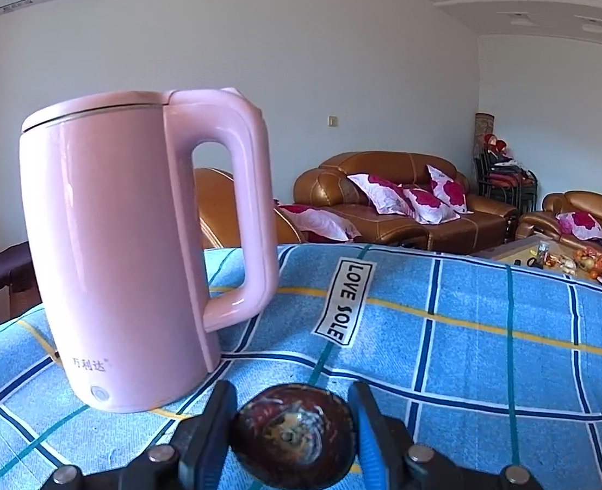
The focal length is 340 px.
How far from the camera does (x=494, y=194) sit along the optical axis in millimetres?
3319

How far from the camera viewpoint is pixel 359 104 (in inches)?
106.05

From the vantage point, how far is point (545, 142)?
3.13m

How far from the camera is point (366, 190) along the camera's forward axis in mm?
2229

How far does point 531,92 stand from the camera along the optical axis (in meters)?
3.12

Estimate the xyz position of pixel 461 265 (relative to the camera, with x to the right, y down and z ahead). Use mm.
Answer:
(159, 16, 304)

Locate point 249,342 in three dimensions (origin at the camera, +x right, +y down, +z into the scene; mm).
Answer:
(-45, 84, 277)

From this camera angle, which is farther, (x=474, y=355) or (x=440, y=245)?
(x=440, y=245)

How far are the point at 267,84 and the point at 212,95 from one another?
2.29 metres

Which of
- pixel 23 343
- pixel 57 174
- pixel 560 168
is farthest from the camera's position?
pixel 560 168

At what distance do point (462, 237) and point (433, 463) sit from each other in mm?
2454

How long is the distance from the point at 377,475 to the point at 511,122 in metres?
4.64

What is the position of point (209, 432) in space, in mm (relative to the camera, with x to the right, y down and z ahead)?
(-25, 50, 77)

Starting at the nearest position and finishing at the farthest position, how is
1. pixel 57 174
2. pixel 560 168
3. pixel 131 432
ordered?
pixel 57 174 → pixel 131 432 → pixel 560 168

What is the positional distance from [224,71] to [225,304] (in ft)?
7.18

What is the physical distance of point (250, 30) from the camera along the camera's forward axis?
2.00m

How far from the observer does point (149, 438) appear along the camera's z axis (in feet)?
0.56

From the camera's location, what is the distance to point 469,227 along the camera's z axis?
90.96 inches

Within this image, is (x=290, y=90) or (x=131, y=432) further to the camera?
(x=290, y=90)

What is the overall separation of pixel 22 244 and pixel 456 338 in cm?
196.3

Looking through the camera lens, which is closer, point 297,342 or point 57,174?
point 57,174

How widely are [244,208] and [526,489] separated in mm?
199

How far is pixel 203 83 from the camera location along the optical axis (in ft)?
6.34
